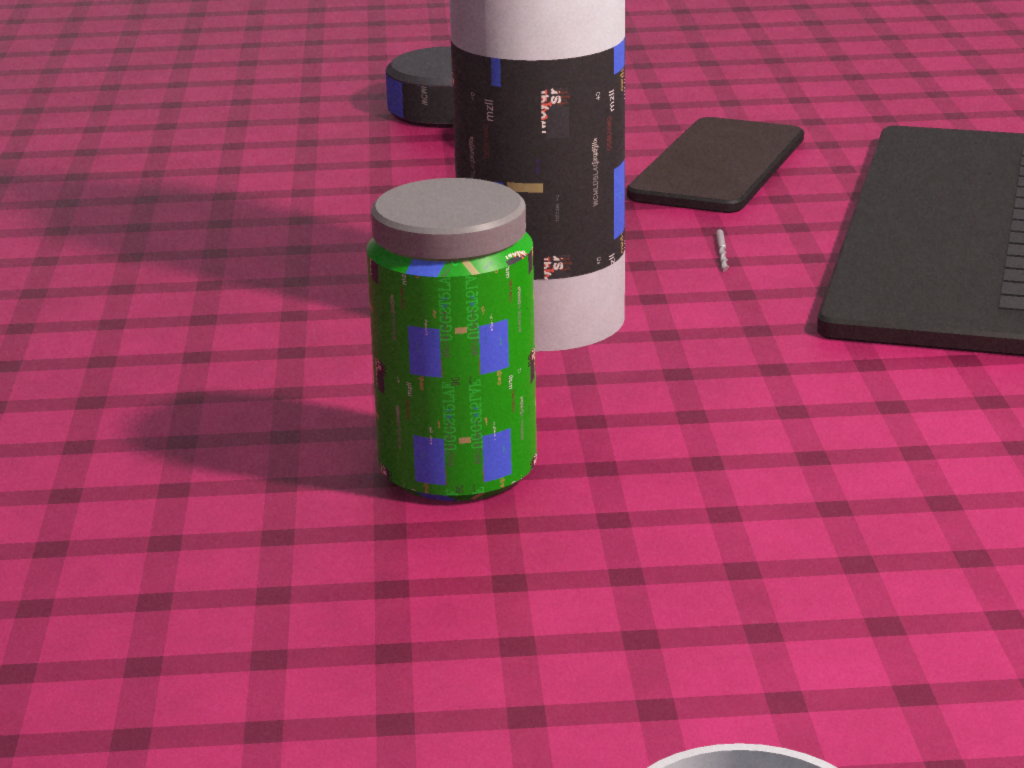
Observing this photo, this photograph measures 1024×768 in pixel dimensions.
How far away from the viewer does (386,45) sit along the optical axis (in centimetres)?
159.4

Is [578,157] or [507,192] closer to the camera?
[507,192]

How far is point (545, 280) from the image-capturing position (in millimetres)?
1054

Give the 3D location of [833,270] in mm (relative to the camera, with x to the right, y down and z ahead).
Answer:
(176, -62, 1135)

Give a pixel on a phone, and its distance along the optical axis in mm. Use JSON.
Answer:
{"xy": [716, 165], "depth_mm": 1302}

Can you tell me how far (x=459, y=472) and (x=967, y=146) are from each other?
54.1 centimetres

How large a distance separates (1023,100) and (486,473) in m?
0.677

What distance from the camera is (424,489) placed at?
920 millimetres

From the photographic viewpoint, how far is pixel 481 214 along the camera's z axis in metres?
0.883

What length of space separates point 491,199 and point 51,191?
0.499 m

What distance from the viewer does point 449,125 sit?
4.609 ft

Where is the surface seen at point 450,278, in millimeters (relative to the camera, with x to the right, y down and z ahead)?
(-26, -45, 874)

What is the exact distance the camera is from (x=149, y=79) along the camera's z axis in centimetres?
152.6

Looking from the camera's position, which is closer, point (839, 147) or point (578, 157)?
point (578, 157)

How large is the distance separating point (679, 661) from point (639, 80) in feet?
2.517

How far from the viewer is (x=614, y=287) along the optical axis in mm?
1079

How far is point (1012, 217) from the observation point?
1.197 meters

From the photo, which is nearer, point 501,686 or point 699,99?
point 501,686
